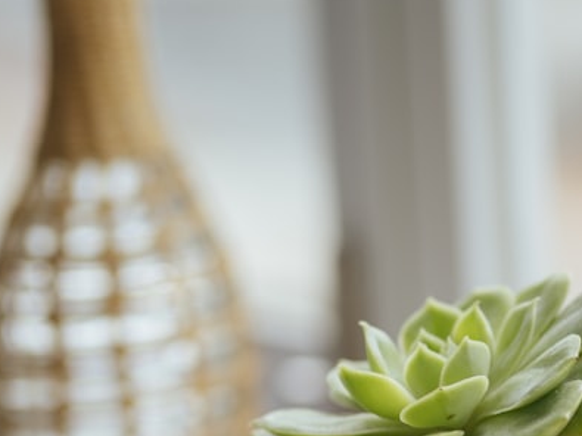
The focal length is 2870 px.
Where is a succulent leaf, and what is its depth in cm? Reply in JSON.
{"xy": [332, 427], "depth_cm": 56.4}
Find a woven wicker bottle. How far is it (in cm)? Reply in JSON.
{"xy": [106, 342], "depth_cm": 81.6}
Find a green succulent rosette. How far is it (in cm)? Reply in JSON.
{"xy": [522, 392], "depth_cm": 54.8}
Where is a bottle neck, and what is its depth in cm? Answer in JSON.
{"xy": [92, 19], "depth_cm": 81.9}
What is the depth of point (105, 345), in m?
0.82
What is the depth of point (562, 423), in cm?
53.8
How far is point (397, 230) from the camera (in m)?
1.05
